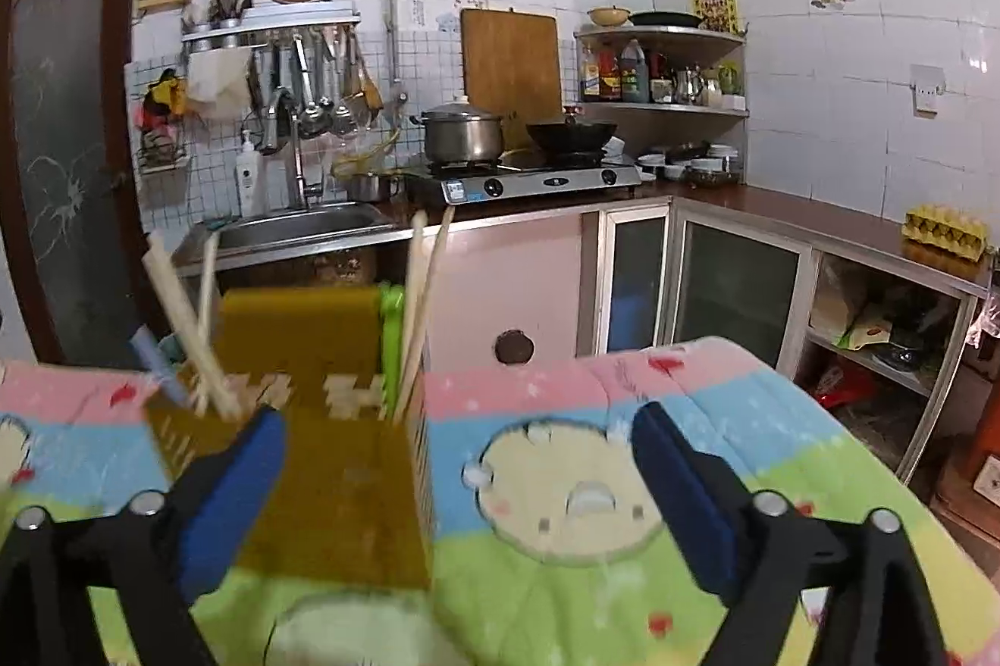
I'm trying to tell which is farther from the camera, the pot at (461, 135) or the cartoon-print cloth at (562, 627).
the pot

